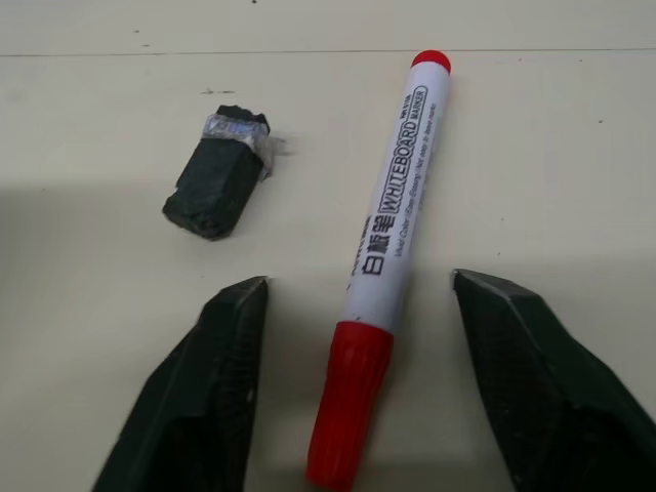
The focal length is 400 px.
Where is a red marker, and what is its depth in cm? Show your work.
Pixel: (384, 256)
Endpoints: (355, 264), (409, 277)
Span in pixels = √((409 - 355)² + (277 - 264)²) = 56 px
True span ≈ 1.4 cm
Distance from the camera = focal length · true span / span in pixels = 400 · 1.4 / 56 = 10.0 cm
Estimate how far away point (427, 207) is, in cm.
12.3
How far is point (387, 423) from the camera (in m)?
0.094
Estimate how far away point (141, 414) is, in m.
0.062
